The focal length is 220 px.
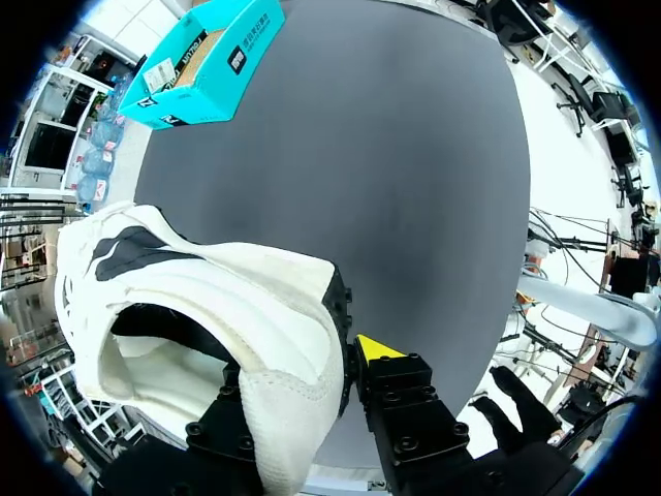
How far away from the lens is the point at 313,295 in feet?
0.347

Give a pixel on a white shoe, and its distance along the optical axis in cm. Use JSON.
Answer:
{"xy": [197, 300], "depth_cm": 7.0}

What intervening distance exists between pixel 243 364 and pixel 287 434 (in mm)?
29

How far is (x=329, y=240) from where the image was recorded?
14.85 inches

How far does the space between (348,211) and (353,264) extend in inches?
3.61

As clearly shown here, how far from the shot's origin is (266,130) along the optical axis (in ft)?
1.207

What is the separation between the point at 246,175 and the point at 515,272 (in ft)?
1.980

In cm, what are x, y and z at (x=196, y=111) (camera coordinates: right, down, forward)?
(-26.5, -28.7, 31.0)

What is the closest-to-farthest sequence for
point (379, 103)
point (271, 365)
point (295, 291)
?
point (271, 365)
point (295, 291)
point (379, 103)

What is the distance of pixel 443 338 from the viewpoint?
37.6 cm

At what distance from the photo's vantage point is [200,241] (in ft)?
1.303

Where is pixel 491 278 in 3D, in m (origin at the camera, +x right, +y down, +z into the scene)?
(0.336, 0.051, 0.357)

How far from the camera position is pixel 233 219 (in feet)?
1.270

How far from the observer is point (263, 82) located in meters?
0.359

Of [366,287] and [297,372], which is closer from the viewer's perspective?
[297,372]

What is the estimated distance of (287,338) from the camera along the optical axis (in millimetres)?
75

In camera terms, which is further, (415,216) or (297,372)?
(415,216)

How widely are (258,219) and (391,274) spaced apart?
0.260 metres
